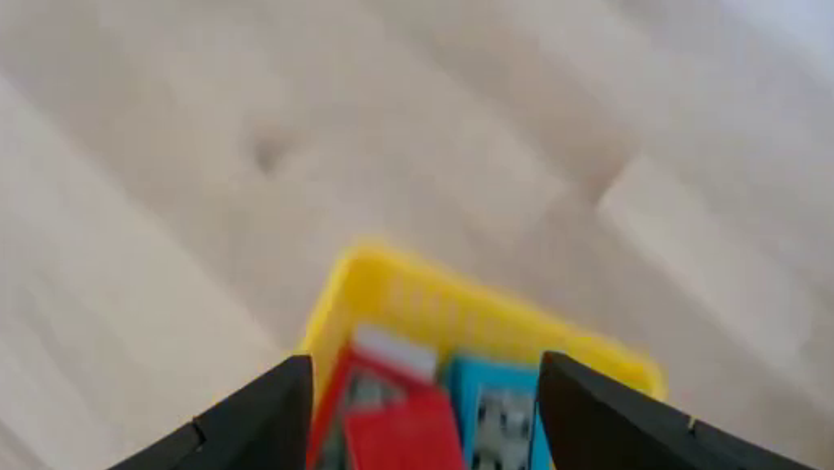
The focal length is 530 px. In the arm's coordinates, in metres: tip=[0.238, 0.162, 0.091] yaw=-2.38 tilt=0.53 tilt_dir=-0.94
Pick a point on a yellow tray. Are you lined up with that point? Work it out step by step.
Yellow tray: pixel (423, 294)
Where the gripper would land: (395, 377)
Error right in the image: about 0.009 m
Error up in the image: about 0.028 m
Image right, in the arm's axes = (cos(yaw), sin(yaw)) = (cos(-2.38), sin(-2.38)) = (-0.724, -0.690)
Image up, in the arm's axes = (-sin(yaw), cos(yaw)) = (0.690, -0.724)
Move = error right * image right + error up * image up = 0.009 * (-0.724, -0.690) + 0.028 * (0.690, -0.724) = (0.013, -0.026) m
New position = tip + move = (0.238, 0.162) + (0.013, -0.026) = (0.251, 0.136) m
Distance to move = sqrt(0.013^2 + (-0.026)^2) = 0.029 m
Lined up (within 0.02 m)? 0.029 >= 0.02, so no
